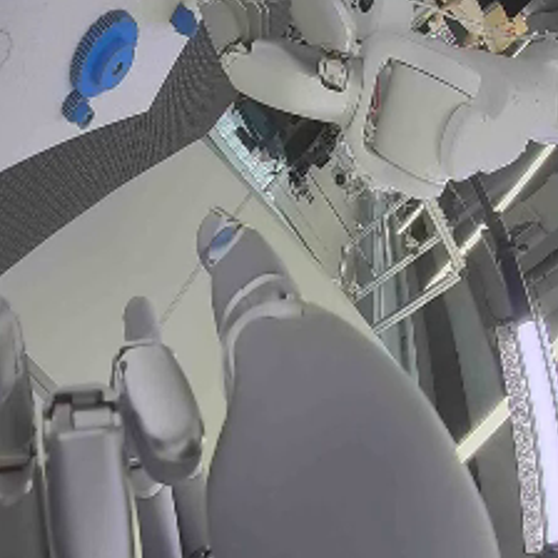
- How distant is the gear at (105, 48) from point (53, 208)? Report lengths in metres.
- 0.207 metres.
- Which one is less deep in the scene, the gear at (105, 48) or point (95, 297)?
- The gear at (105, 48).
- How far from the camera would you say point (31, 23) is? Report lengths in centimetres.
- 14.8 centimetres.
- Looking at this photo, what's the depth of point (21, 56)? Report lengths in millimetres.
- 157 millimetres.
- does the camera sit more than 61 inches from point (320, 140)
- Yes.
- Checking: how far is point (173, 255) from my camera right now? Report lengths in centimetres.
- 134.3 centimetres.
